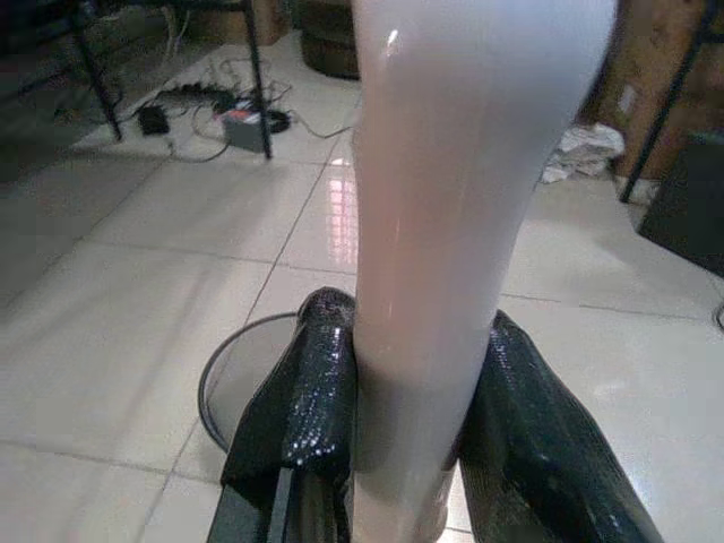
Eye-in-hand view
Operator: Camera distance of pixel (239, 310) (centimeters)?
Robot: It's 95.7 cm away.
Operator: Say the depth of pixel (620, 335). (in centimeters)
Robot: 92.7 cm.
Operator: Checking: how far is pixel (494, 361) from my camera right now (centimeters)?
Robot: Approximately 7.2 cm.
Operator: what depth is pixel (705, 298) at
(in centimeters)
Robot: I'd estimate 100.9 cm.
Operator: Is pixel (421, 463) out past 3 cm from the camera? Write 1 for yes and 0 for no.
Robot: 1
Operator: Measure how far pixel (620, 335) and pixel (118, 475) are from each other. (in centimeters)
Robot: roughly 95.8 cm
